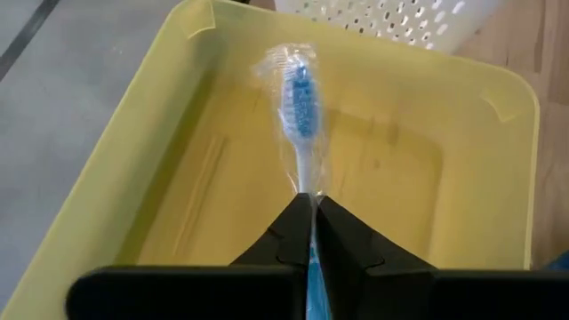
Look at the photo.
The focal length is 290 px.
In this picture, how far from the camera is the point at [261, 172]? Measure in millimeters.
188 mm.
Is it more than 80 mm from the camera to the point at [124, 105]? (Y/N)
Y
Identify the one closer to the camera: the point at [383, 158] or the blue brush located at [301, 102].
The blue brush located at [301, 102] sits closer.
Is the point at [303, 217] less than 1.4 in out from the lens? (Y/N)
N
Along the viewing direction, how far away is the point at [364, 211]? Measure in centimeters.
Somewhere near 17.9 cm.
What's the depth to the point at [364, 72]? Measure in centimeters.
17.4 cm from the camera.
